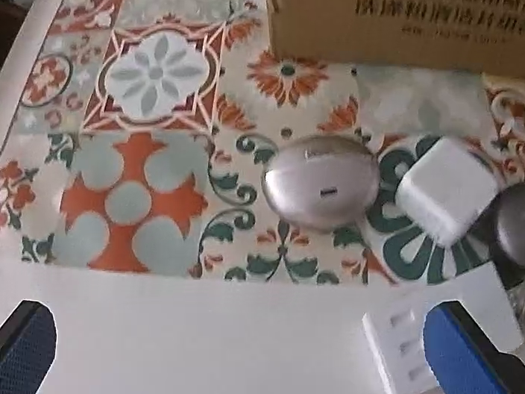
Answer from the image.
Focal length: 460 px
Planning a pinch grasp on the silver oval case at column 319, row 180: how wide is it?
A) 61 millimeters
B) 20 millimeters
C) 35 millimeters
A

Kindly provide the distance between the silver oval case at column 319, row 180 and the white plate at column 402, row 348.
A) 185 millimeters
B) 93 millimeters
B

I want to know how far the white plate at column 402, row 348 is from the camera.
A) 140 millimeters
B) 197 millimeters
B

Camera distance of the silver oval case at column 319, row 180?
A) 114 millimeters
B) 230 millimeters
B

